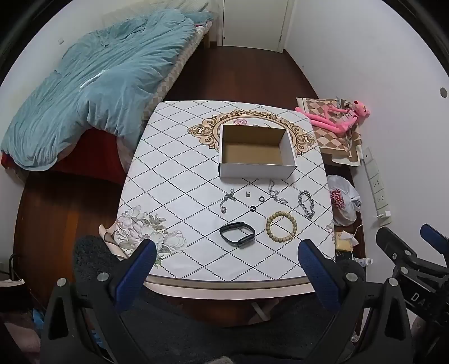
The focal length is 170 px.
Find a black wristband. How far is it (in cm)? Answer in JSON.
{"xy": [234, 225], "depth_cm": 37.5}
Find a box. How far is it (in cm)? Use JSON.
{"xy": [251, 152], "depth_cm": 46.7}
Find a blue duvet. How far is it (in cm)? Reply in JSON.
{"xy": [139, 57], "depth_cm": 49.8}
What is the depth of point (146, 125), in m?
0.540
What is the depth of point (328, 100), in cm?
90.2
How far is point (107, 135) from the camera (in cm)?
45.6
